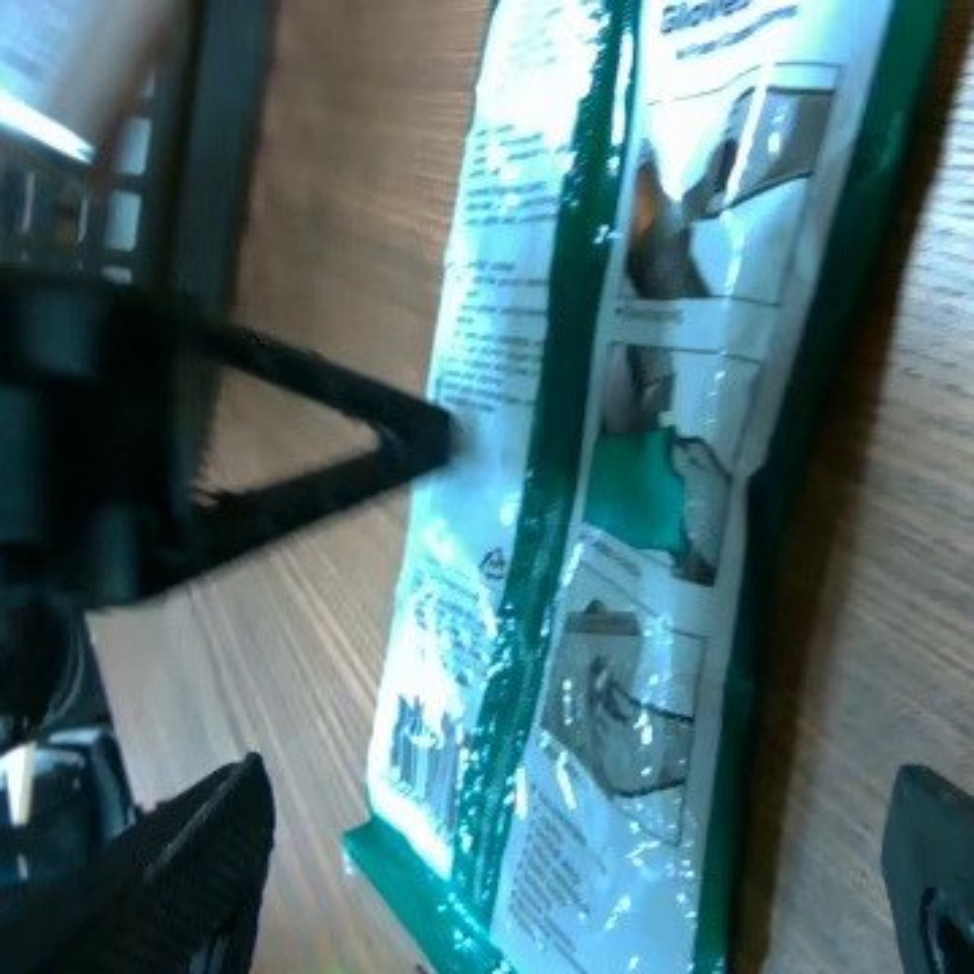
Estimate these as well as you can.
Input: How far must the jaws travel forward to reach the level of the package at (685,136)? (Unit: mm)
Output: 104mm
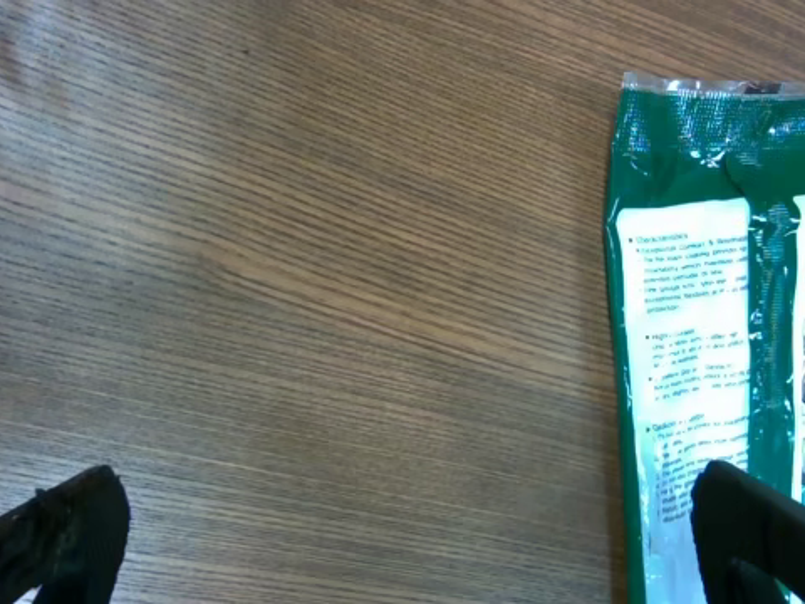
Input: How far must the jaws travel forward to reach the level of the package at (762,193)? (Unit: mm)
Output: 130mm
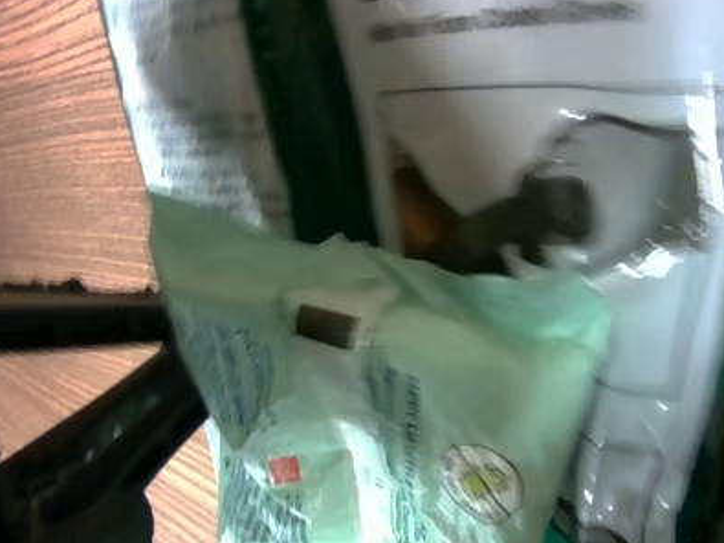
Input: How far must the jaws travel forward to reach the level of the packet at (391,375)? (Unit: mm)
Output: 8mm
